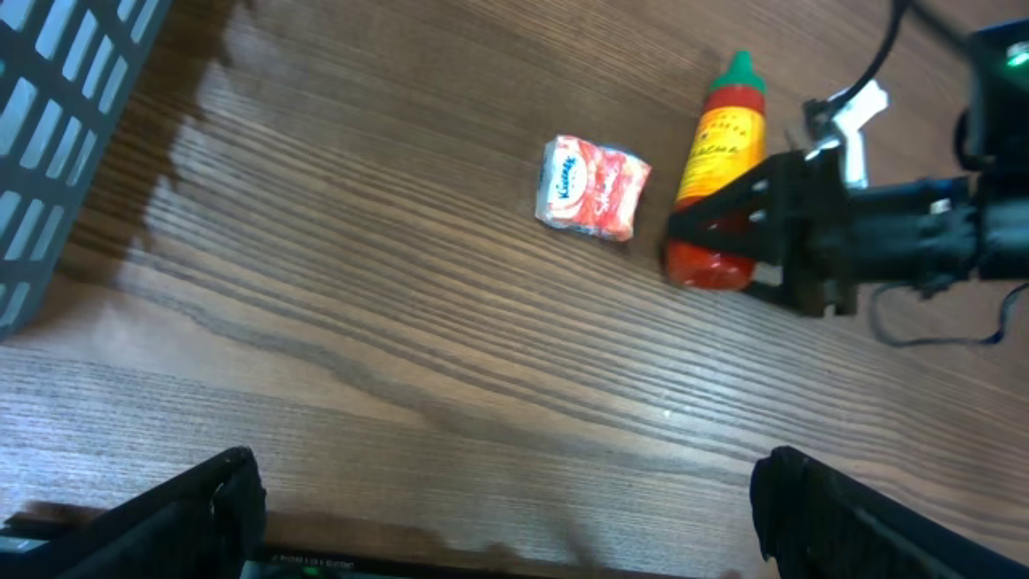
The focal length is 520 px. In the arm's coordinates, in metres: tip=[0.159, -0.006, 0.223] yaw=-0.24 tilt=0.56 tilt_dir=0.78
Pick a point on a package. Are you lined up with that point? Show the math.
Package: at (595, 176)
Going straight down, the gripper lands at: (392, 349)
Gap right in the image ≈ 0.124 m
Gap up in the image ≈ 0.112 m
Image right, in the arm's axes = (cos(yaw), sin(yaw)) = (cos(-0.24), sin(-0.24)) = (0.971, -0.238)
Image up, in the arm's axes = (-sin(yaw), cos(yaw)) = (0.238, 0.971)
Move = gap right × image right + gap up × image up = 0.124 × (0.971, -0.238) + 0.112 × (0.238, 0.971) = (0.147, 0.079) m
Goal = tip + move = (0.159, -0.006) + (0.147, 0.079) = (0.306, 0.073) m
Length of the move = √(0.147² + 0.079²) = 0.167 m
Lined up (within 0.02 m)? 0.167 ≥ 0.02, so no
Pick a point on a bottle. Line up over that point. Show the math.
Bottle: at (727, 153)
Going straight down, the gripper lands at: (392, 349)
Gap right in the image ≈ 0.211 m
Gap up in the image ≈ 0.129 m
Image right, in the arm's axes = (cos(yaw), sin(yaw)) = (cos(-0.24), sin(-0.24)) = (0.971, -0.238)
Image up, in the arm's axes = (-sin(yaw), cos(yaw)) = (0.238, 0.971)
Move = gap right × image right + gap up × image up = 0.211 × (0.971, -0.238) + 0.129 × (0.238, 0.971) = (0.236, 0.075) m
Goal = tip + move = (0.159, -0.006) + (0.236, 0.075) = (0.395, 0.069) m
Length of the move = √(0.236² + 0.075²) = 0.248 m
Already lined up (within 0.02 m)? 0.248 ≥ 0.02, so no
